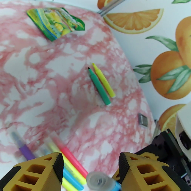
Say the depth of the green pen at [99, 86]. Report lengths in metres.
0.347 m
What's the distance to the yellow pen at [103, 80] from the camera position (metres)?
0.371 m
Of the two, pixel [171, 78] and pixel [9, 78], which is closest to the camera?
Pixel [9, 78]
How far from the camera would you say pixel [95, 148] is (metres)?
0.282 m
What's the distance from my viewpoint to pixel [73, 11] (metres)?
0.406 m
